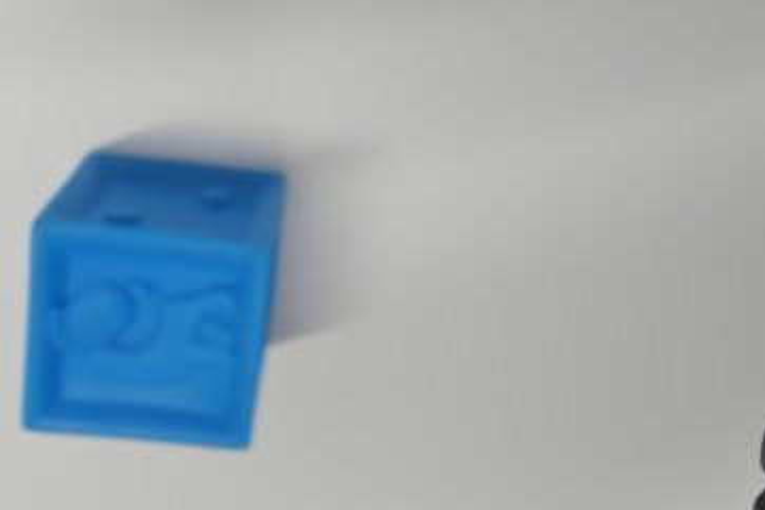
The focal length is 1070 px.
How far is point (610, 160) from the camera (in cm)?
28.7
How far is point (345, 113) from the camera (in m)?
0.284
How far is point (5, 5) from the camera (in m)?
0.276
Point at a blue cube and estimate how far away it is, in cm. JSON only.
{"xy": [151, 249], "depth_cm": 24.3}
